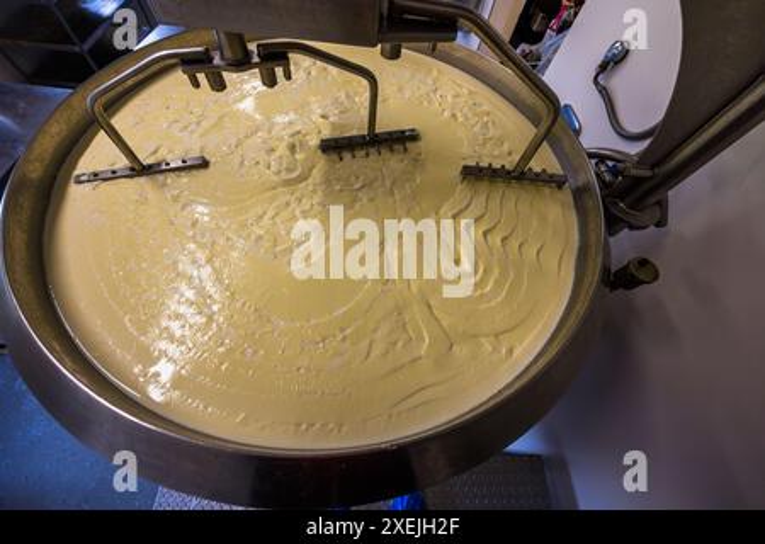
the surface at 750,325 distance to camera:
1.074 meters
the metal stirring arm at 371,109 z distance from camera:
1.160 meters
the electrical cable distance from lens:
1.575 meters
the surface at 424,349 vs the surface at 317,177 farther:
the surface at 317,177
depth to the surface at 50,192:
1.158 meters
